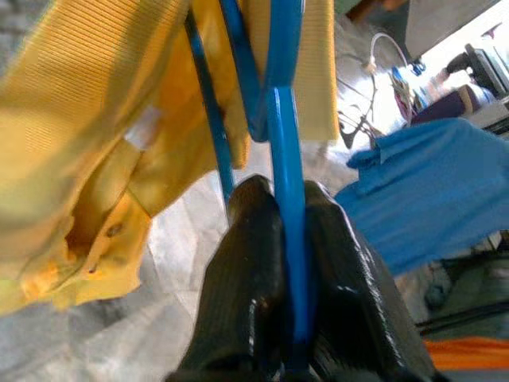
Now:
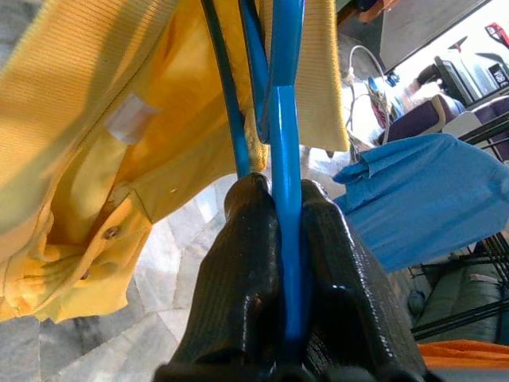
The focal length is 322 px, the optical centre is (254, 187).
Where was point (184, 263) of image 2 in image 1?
[201, 247]
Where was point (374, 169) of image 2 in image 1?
[386, 154]
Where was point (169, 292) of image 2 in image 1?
[186, 274]
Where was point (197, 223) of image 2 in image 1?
[213, 209]
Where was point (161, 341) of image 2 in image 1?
[178, 320]
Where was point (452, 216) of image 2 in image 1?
[468, 205]
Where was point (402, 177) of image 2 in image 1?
[415, 163]
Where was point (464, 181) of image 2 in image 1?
[480, 169]
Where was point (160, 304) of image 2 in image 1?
[177, 285]
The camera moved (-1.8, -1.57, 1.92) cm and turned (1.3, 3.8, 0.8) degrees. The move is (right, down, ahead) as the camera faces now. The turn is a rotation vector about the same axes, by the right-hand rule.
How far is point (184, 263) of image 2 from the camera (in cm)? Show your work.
In image 1: (201, 247)
Lens distortion: small
Corrected for the turn = (201, 247) rotated by (-1.3, -3.8, -0.8) degrees = (179, 256)
Parallax in y = 256 - 263 = -7 px, too small to triangulate
Estimated depth ≈ 95.3 cm
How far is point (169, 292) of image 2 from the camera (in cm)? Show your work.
In image 1: (186, 274)
Lens distortion: small
Corrected for the turn = (186, 274) rotated by (-1.3, -3.8, -0.8) degrees = (164, 285)
Parallax in y = 285 - 292 = -7 px, too small to triangulate
Estimated depth ≈ 89.3 cm
